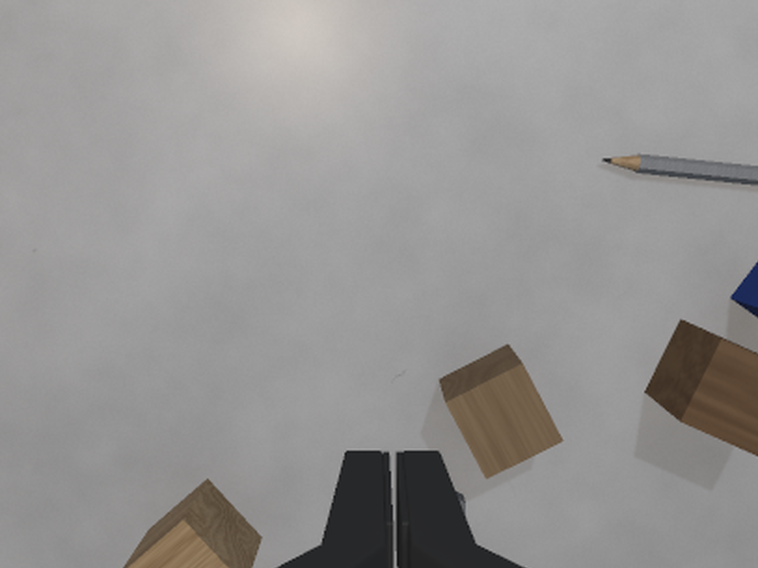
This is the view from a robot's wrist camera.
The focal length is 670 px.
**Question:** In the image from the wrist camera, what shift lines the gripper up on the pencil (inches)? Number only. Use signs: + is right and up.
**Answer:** [4.9, 2.2]

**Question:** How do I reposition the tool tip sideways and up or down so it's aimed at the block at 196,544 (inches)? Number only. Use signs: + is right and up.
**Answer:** [-2.5, -2.8]

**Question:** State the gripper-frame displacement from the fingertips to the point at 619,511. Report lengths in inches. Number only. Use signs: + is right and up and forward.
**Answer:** [3.6, -2.9, 5.4]

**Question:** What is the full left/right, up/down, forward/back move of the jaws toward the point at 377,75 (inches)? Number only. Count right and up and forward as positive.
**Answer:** [-0.1, 3.6, 5.5]

